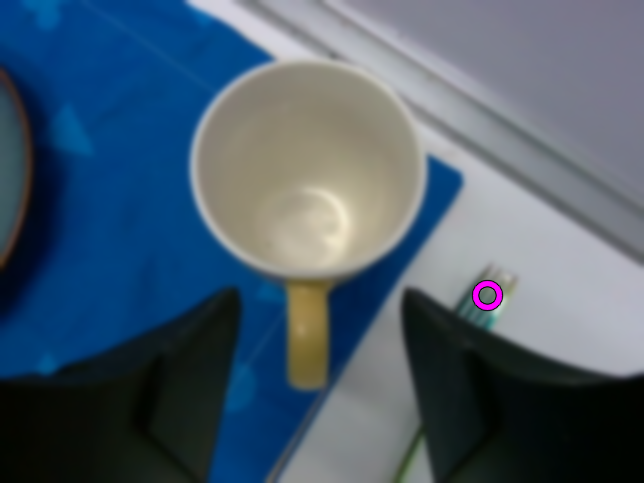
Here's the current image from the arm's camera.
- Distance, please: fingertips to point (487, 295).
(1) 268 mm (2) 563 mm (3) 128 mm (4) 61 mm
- (3) 128 mm
